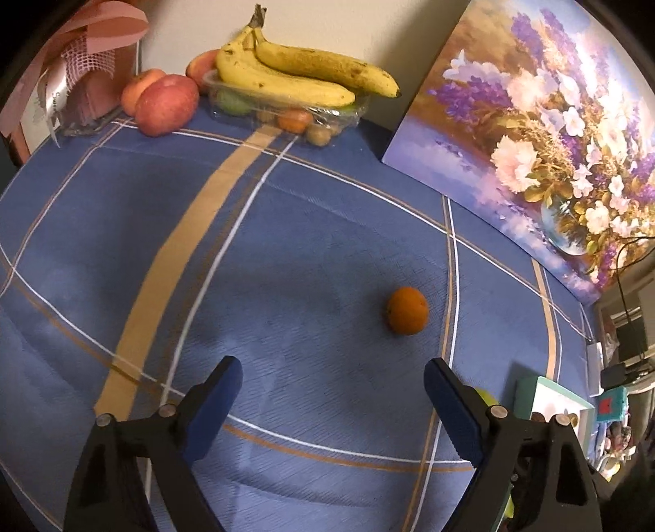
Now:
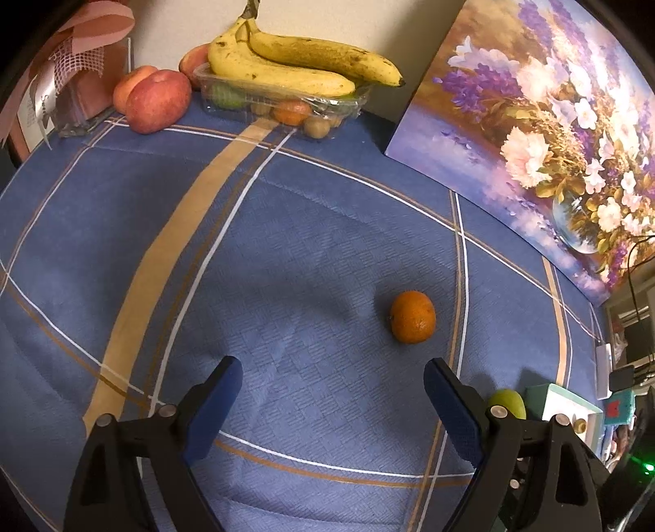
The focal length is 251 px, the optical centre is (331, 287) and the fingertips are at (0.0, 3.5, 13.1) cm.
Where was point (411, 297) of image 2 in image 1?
[406, 292]
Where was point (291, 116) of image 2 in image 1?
[295, 124]
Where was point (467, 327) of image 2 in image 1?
[458, 323]
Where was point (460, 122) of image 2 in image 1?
[453, 132]
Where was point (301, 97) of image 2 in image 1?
[305, 107]
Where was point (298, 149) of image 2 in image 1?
[301, 155]
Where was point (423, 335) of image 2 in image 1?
[417, 327]
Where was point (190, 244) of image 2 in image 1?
[201, 243]
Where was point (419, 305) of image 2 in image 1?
[414, 299]
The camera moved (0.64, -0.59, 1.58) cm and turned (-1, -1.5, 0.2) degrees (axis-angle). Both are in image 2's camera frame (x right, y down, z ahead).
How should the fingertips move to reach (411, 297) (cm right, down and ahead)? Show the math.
Match in image 1: (406, 292)
Lens distortion: small
With the camera's turn undone = (406, 292) rotated by (1, 1.5, -0.2) degrees = (413, 287)
Shift in y = 287 - 297 = -10 px
Pixels from centre = 287 - 287 = 0 px
Depth = (focal length * move down - pixels from centre * move ahead) / shift = (251 * (-0.59) - 0 * 1.58) / (-10) = (-148.09 - 0) / (-10) = -148.09 / (-10) = 14.8 cm
Right of the camera ≈ 4.9 cm
Down from the camera ≈ 0.6 cm
Offset = (right, down, depth) - fingertips = (4.9, 0.6, 14.8) - (0.0, 3.5, 13.1) = (4.9, -2.9, 1.7) cm
Would closing now pinch that exact spot? no
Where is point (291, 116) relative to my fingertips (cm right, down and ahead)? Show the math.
Match in image 1: (295, 124)
Lens distortion: large, but it has little effect on this depth
With the camera's turn undone = (295, 124) rotated by (1, 1.5, -0.2) degrees = (301, 118)
Shift in x = 301 - 291 = 10 px
Pixels from centre = 301 - 331 = -30 px
Depth = (focal length * move right - pixels from centre * move ahead) / shift = (251 * 0.64 - (-30) * 1.58) / 10 = (160.64 - (-47.4)) / 10 = 208.04 / 10 = 20.8 cm
Right of the camera ≈ -4.0 cm
Down from the camera ≈ -17.2 cm
Offset = (right, down, depth) - fingertips = (-4.0, -17.2, 20.8) - (0.0, 3.5, 13.1) = (-4.0, -20.7, 7.7) cm
Would closing now pinch that exact spot? no
